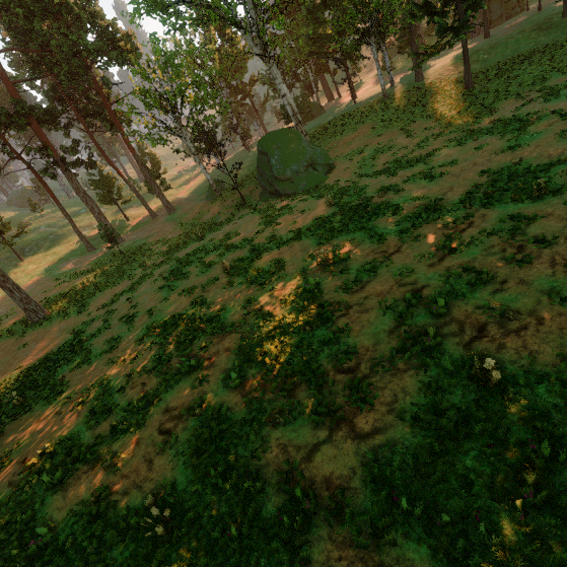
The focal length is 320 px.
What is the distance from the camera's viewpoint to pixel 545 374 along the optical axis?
272 inches

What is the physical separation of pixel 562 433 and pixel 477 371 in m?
1.77

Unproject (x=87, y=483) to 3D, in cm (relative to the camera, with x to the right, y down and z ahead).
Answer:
(-590, 604, 954)

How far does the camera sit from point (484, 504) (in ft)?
17.9

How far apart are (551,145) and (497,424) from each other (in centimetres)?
1655

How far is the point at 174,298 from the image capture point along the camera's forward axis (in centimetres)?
1883

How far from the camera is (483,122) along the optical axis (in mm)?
23579

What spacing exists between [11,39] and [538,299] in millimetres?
50524

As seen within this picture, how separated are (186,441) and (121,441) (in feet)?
9.22

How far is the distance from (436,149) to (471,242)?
13.7m

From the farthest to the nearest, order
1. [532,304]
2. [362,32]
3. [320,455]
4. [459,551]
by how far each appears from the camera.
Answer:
[362,32] > [532,304] > [320,455] > [459,551]

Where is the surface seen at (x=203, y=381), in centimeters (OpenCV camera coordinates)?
(-284, 350, 1135)

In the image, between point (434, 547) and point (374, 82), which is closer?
point (434, 547)

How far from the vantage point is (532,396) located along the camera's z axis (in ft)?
21.8

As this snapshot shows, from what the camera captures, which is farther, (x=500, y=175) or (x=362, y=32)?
(x=362, y=32)

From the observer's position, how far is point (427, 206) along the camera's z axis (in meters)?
16.4

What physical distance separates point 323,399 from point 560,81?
1143 inches

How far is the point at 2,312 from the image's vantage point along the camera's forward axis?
29.1 meters

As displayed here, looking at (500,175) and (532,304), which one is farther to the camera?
(500,175)

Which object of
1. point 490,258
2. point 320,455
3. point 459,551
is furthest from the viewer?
point 490,258

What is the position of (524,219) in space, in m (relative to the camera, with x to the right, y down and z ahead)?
(9.05, -2.37, 12.27)

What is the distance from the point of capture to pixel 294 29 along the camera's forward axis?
46.0 m

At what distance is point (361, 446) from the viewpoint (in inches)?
285
